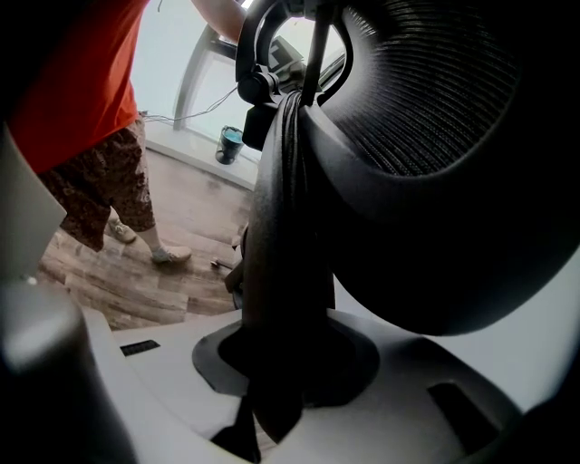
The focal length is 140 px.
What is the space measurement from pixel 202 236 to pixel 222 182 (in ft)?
1.840

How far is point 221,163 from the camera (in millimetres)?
1130

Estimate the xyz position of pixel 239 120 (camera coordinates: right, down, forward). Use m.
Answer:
(-0.481, -1.070, 1.053)

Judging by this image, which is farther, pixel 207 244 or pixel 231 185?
pixel 231 185

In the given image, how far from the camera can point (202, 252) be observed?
84.3 centimetres

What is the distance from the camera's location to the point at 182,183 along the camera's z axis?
0.915m

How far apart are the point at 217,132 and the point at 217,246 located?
115.6cm

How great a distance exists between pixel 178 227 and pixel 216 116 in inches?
43.47

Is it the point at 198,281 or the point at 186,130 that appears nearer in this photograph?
the point at 198,281

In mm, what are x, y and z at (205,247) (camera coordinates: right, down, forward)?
(-593, 113, 867)

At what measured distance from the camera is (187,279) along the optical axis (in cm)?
71.7

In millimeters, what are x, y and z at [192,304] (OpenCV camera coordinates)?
(-596, 448, 675)

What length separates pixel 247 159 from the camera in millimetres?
1325

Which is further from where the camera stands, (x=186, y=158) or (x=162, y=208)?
(x=186, y=158)

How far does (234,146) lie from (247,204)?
20.87 inches

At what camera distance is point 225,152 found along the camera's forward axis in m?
1.051

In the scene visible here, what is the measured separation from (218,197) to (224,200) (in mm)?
56

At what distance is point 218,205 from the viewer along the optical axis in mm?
1058

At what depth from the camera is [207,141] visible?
1.114 m

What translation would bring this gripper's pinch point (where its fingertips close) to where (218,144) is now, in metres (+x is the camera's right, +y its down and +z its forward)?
(-0.628, -0.833, 0.915)

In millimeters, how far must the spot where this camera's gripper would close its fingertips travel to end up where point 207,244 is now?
972

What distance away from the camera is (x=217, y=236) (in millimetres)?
955

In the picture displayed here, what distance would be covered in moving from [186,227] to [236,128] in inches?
37.65

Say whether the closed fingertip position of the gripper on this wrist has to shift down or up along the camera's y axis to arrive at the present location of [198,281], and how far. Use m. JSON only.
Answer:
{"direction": "down", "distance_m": 0.265}
